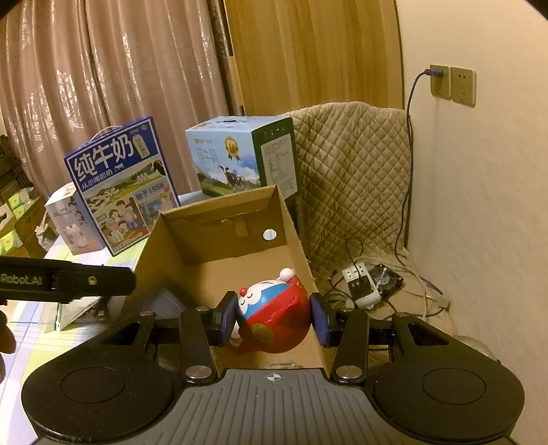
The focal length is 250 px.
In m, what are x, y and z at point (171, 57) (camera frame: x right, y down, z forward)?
(-0.578, -1.025, 1.113)

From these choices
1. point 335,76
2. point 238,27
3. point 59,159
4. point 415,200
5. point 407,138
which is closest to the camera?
point 238,27

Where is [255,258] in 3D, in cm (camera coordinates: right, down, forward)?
(-3.2, 3.9, 47.4)

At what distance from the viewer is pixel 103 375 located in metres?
0.047

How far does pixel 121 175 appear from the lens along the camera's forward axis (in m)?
0.496

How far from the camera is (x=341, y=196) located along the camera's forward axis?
744mm

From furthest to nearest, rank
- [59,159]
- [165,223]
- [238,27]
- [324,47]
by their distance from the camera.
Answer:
[59,159] > [324,47] > [238,27] > [165,223]

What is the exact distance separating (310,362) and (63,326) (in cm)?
49.3

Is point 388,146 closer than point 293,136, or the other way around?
point 293,136

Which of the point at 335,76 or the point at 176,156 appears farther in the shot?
the point at 176,156

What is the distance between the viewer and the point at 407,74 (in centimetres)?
58.5

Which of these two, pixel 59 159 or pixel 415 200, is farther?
pixel 59 159

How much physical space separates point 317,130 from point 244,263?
1.382 feet

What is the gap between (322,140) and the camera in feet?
2.172

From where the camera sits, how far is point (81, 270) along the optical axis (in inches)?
4.27

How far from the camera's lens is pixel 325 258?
2.715 feet

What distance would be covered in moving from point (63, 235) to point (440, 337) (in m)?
0.807

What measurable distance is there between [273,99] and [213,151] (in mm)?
229

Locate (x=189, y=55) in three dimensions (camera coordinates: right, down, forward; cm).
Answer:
(-46.6, -102.2, 112.8)

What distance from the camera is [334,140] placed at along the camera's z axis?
663mm

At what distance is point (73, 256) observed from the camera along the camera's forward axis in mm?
587

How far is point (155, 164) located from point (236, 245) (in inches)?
11.28

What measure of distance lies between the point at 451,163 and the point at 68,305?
94.4 cm
